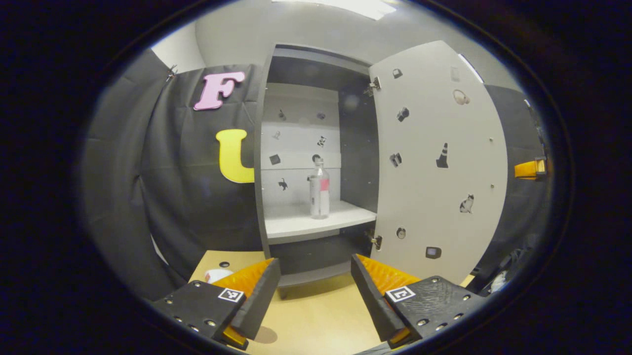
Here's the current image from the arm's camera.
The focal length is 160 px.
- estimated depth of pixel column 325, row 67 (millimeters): 417
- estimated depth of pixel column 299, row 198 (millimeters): 698
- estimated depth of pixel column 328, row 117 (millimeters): 708
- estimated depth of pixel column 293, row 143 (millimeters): 661
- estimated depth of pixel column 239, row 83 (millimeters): 714
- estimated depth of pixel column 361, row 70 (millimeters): 427
